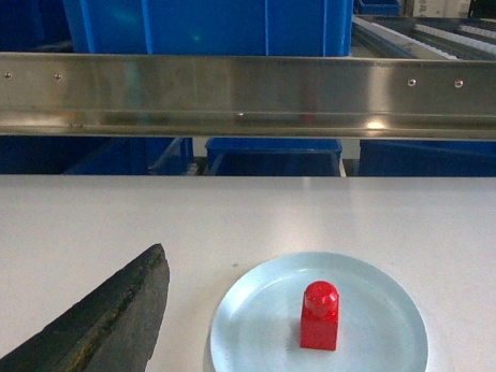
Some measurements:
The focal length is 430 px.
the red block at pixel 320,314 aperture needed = 3.0 cm
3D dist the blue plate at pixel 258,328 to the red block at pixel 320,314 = 6.8 cm
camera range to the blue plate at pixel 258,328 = 37.5 cm
